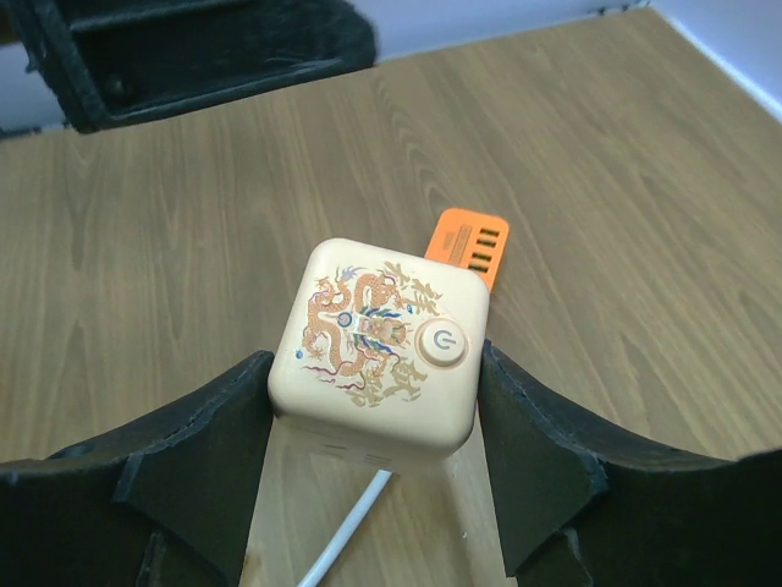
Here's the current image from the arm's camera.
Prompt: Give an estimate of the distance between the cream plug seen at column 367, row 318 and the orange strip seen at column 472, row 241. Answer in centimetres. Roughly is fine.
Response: 20 centimetres

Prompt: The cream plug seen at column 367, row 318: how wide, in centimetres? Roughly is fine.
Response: 5 centimetres

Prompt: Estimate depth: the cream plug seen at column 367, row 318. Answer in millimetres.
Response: 136 millimetres

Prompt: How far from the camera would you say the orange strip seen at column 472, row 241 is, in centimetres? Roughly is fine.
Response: 33 centimetres

